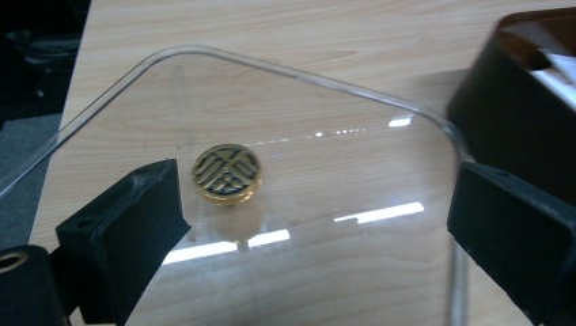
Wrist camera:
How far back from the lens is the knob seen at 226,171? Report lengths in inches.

~5.6 in

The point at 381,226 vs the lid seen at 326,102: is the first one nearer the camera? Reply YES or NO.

YES

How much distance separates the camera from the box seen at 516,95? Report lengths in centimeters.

~15.9 cm

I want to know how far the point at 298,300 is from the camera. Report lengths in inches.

~5.5 in

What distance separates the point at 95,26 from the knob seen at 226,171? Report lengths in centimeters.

~24.0 cm

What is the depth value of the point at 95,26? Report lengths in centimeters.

~27.4 cm

